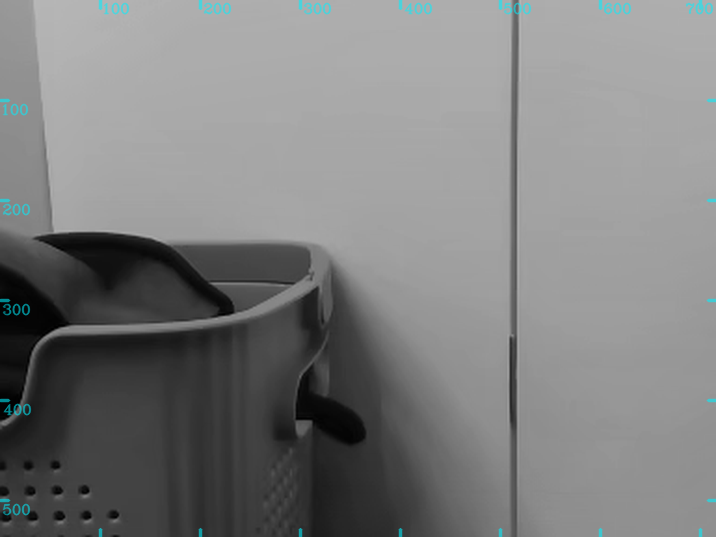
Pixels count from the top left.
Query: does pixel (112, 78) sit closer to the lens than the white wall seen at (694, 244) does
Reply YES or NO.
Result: NO.
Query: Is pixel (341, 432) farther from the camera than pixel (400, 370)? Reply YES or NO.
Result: NO.
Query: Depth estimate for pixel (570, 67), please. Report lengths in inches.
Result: 19.7
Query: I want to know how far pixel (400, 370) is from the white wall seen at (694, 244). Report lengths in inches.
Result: 7.3
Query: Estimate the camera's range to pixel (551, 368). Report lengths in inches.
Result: 20.8
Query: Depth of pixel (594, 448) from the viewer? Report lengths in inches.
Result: 20.4
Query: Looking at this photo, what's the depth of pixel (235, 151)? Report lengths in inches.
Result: 26.0
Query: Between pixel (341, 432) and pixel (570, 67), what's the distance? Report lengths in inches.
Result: 7.5
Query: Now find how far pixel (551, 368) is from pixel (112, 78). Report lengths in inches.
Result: 14.2
